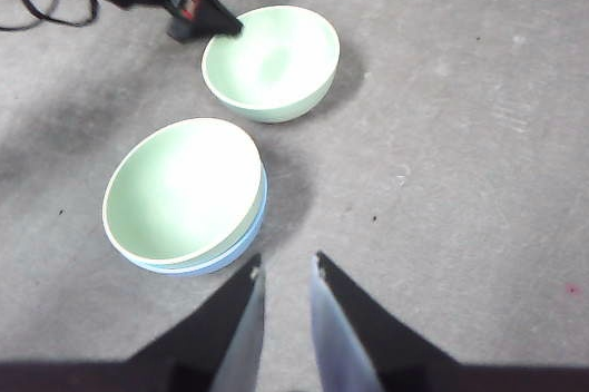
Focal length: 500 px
- Is the closest approach of the TCP's axis to the green bowl located at (272, 72) within 0.86 inches? (Y/N)
- N
- What's the depth to the green bowl located at (272, 72) (inches)? Round it.
- 21 inches
